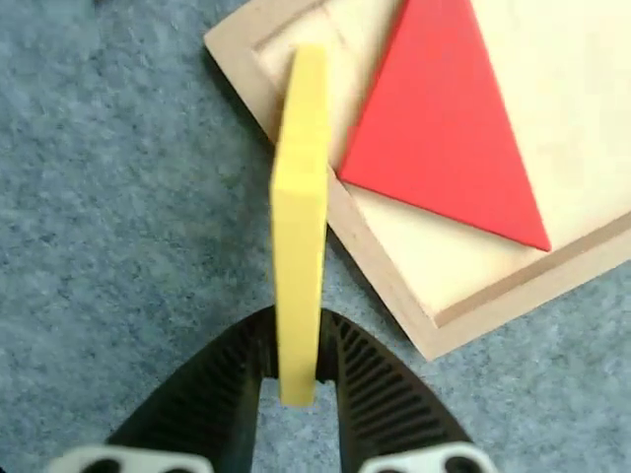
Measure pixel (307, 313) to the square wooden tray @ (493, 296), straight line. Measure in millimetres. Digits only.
75
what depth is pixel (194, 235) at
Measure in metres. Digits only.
0.141
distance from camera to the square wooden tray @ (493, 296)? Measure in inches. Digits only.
5.6
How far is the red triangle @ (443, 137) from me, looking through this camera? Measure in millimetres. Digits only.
123
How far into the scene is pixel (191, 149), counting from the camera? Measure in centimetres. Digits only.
13.2
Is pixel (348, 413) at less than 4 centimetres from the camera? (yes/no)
no
